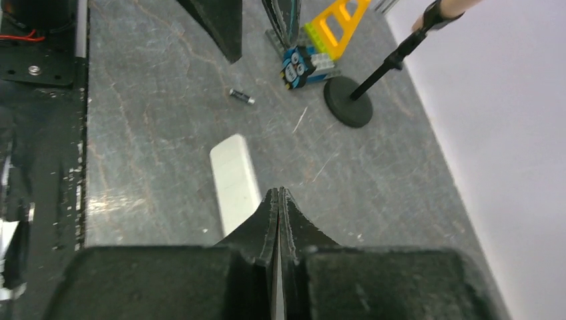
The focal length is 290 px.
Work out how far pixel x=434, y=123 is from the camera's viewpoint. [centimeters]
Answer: 71.5 centimeters
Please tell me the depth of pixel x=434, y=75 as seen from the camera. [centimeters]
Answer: 73.0 centimeters
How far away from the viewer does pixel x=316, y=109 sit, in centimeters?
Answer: 53.5 centimeters
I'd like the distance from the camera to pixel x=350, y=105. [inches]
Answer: 22.1 inches
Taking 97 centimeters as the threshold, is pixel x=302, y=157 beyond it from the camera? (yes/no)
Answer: no
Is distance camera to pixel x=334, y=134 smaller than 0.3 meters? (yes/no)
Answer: no
